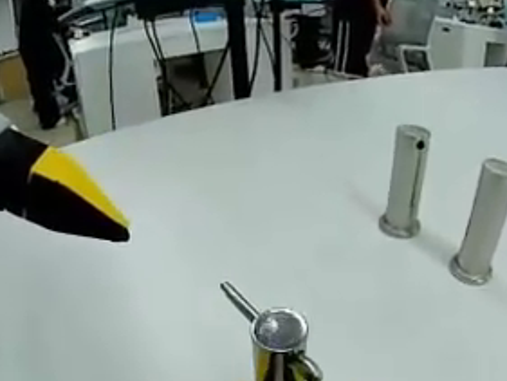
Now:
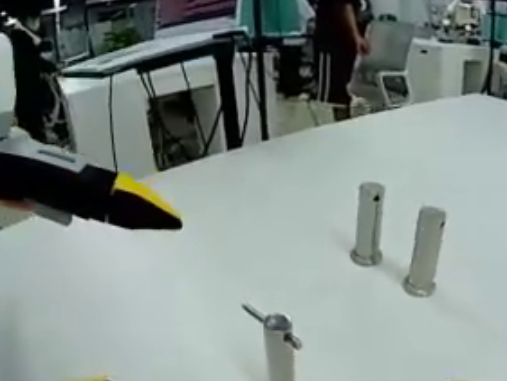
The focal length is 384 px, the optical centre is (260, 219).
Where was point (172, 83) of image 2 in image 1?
[182, 46]
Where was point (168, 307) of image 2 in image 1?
[134, 280]
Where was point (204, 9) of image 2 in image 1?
out of view
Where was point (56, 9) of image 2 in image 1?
out of view
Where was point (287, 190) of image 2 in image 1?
[300, 143]
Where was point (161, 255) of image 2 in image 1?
[137, 213]
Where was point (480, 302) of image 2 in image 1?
out of view
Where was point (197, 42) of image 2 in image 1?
out of view
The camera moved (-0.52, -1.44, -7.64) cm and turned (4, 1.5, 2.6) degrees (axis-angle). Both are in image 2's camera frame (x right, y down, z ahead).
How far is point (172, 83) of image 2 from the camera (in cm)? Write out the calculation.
Same point in image 1: (182, 46)
Lens distortion: too large to triangulate
Depth by eye: about 178.0 cm
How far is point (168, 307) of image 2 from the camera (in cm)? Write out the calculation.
Same point in image 1: (134, 280)
Lens distortion: too large to triangulate
Depth by eye: about 27.5 cm
